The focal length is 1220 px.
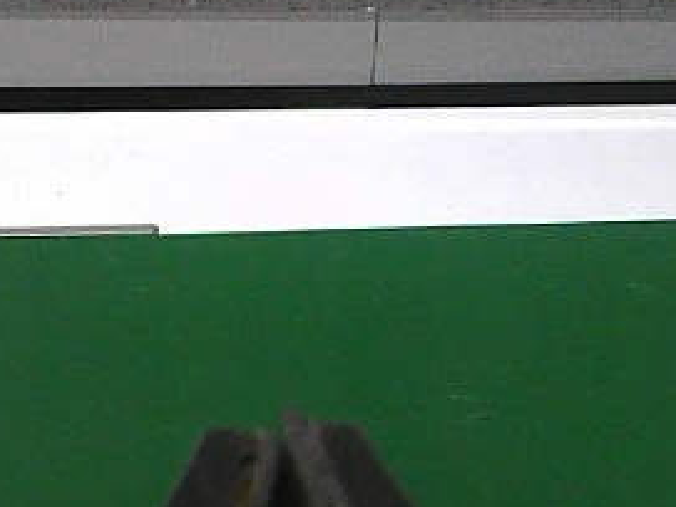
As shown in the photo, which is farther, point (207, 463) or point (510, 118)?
point (510, 118)

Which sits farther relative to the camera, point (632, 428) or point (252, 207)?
point (252, 207)

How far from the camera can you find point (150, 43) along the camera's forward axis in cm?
59.4

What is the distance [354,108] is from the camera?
62.4cm

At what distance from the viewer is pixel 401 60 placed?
609mm

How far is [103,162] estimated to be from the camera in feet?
1.896

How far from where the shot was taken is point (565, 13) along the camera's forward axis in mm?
594

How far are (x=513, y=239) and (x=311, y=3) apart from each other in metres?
0.199

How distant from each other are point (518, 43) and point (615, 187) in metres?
0.088

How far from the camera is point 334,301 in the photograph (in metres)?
0.411

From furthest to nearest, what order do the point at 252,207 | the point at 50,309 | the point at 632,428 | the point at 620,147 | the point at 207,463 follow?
the point at 620,147 → the point at 252,207 → the point at 50,309 → the point at 632,428 → the point at 207,463

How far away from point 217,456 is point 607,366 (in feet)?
0.989

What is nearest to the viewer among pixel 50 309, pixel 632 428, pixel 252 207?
pixel 632 428

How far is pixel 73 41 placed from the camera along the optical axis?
0.590m

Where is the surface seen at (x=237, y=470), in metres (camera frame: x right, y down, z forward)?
(-0.009, 0.018, 0.103)

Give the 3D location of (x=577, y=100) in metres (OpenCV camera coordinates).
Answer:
(0.123, -0.078, 0.632)

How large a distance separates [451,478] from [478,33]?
0.301 m

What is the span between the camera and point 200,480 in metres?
0.103

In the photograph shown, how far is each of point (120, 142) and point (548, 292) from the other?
0.839 ft

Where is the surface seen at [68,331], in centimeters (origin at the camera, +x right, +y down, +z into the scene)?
(-8.8, 2.6, 39.6)

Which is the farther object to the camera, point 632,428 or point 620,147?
point 620,147

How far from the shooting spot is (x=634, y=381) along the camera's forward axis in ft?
1.273

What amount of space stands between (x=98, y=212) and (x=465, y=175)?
0.173 meters
